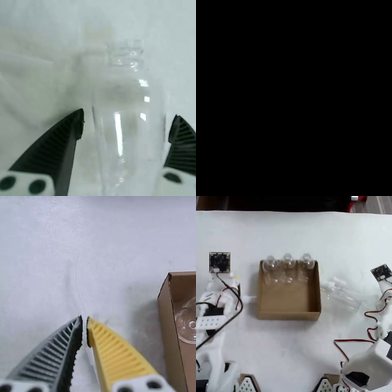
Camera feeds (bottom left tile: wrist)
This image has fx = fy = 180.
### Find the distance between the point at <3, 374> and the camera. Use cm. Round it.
18 cm

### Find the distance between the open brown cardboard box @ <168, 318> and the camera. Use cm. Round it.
17 cm

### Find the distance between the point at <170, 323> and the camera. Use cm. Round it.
17 cm

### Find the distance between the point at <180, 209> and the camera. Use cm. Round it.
28 cm

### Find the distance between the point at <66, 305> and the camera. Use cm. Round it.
21 cm

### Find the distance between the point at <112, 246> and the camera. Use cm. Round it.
25 cm

